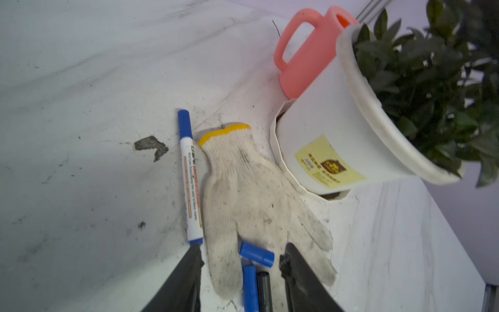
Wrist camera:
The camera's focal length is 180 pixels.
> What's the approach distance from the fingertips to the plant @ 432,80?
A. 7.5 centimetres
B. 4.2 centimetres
A
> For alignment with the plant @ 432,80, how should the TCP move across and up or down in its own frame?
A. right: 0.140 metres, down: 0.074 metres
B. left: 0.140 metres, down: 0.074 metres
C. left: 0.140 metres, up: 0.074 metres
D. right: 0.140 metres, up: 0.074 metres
D
